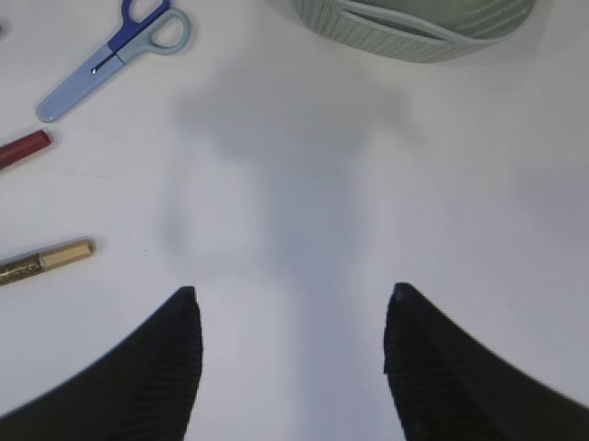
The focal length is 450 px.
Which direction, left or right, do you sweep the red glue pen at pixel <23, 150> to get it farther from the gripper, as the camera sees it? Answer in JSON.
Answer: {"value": "left"}
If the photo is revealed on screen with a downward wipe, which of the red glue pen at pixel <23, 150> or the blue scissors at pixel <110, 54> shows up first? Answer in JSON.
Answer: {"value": "the blue scissors"}
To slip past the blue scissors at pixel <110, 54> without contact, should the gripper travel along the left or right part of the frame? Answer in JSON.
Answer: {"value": "right"}
